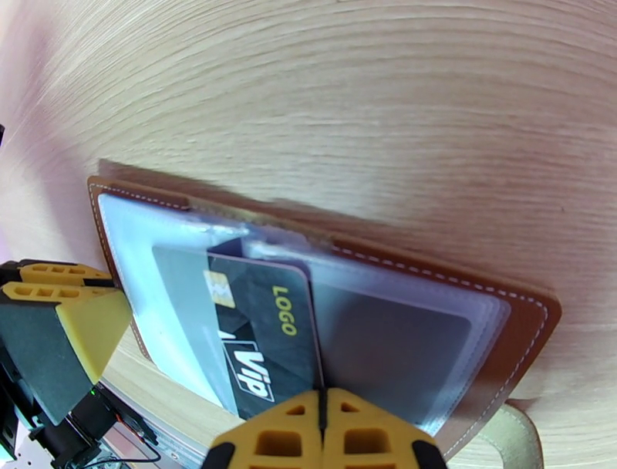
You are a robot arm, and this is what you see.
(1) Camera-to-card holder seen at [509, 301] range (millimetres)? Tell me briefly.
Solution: Roughly 61 mm from the viewpoint.
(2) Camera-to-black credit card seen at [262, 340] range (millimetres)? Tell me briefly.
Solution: Roughly 90 mm from the viewpoint.
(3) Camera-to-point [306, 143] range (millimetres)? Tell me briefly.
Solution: Roughly 68 mm from the viewpoint.
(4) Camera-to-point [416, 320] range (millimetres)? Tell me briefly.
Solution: Roughly 71 mm from the viewpoint.
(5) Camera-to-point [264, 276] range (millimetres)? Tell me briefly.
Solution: Roughly 79 mm from the viewpoint.
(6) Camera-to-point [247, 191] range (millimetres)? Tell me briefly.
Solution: Roughly 80 mm from the viewpoint.
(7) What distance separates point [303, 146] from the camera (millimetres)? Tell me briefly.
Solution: Point [303, 146] sits about 69 mm away.
